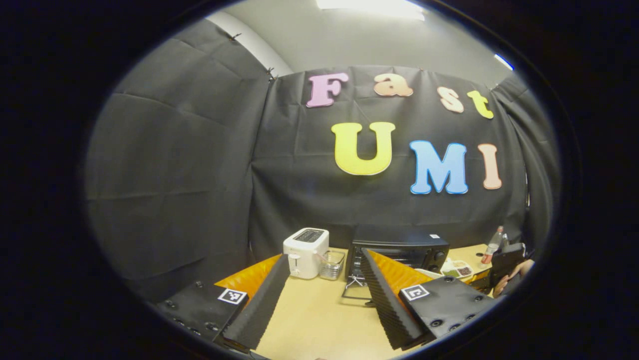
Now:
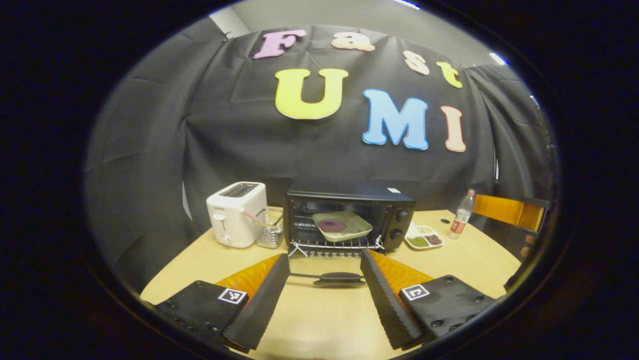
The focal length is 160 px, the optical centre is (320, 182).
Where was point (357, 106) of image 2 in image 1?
[404, 158]
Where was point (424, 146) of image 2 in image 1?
[464, 190]
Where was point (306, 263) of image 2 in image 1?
[360, 291]
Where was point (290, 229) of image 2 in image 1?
[351, 266]
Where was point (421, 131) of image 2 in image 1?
[461, 176]
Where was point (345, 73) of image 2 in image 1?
[392, 126]
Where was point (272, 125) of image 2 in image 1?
[332, 178]
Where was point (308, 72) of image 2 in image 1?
[360, 126]
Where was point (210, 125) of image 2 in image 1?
[276, 173]
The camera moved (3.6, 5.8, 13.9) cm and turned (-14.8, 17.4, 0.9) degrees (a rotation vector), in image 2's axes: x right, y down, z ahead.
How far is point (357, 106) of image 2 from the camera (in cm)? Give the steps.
Same point in image 1: (404, 158)
Lens distortion: too large to triangulate
Estimated depth ≈ 66.2 cm
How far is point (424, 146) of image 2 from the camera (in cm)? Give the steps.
Same point in image 1: (464, 190)
Lens distortion: too large to triangulate
Estimated depth ≈ 69.5 cm
